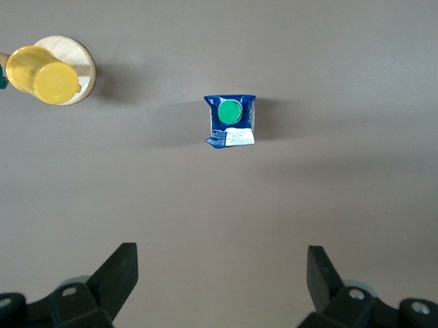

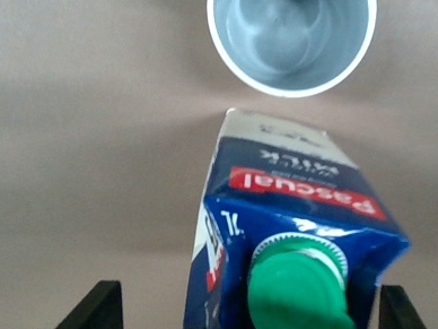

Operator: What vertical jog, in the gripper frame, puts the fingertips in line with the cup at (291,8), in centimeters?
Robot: Jog 14.2 centimeters up.
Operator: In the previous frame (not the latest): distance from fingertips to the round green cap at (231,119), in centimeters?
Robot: Around 23.7 centimeters to the round green cap at (231,119).
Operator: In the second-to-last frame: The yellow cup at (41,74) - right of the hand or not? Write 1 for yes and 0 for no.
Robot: 0
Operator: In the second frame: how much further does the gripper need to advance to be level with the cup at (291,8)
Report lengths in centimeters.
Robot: 14.9 centimeters from the fingertips.
